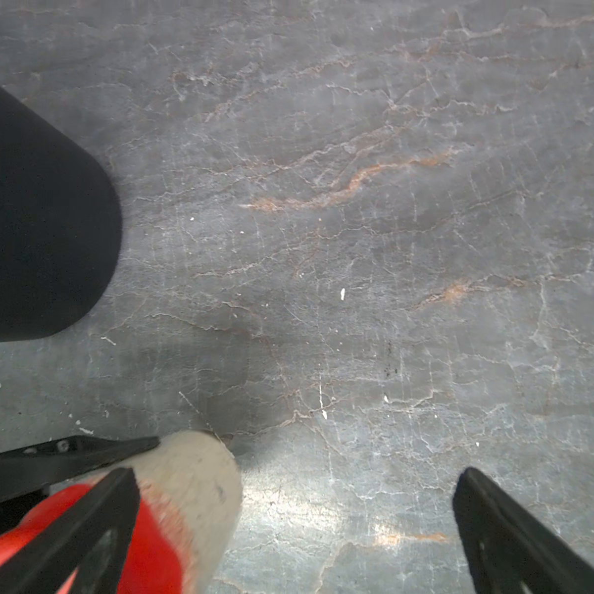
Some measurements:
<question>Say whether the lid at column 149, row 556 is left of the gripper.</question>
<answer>yes</answer>
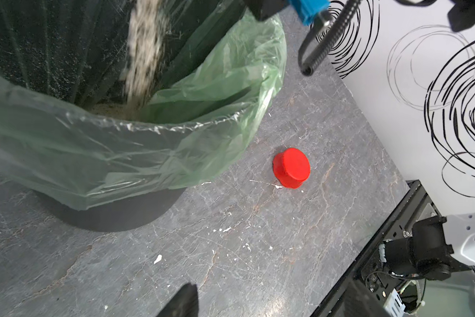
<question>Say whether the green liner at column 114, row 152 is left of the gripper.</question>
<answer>yes</answer>
